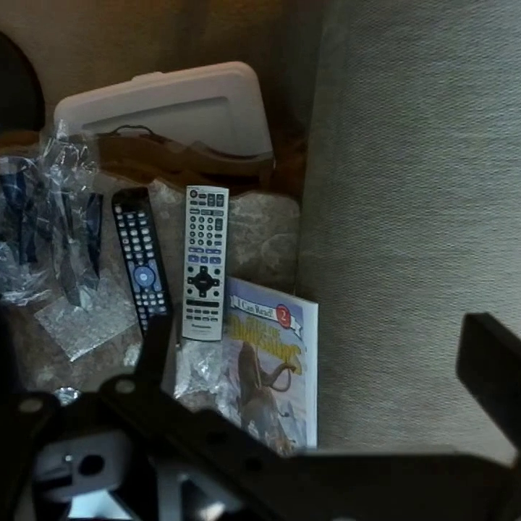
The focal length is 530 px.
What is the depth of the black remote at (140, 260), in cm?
63.0
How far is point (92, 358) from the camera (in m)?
0.73
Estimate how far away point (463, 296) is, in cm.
47.4
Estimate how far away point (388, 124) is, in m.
0.45
